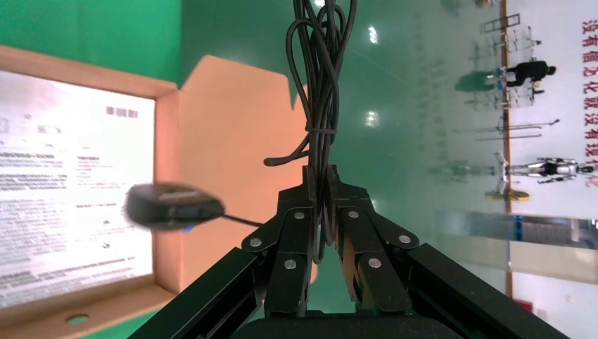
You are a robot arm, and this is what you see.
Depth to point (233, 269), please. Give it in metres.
0.089 metres
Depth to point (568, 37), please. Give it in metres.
3.643 metres
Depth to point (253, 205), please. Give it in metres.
0.408 metres
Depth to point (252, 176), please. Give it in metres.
0.409 metres
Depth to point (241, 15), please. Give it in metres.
0.509 metres
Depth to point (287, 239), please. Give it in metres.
0.101 metres
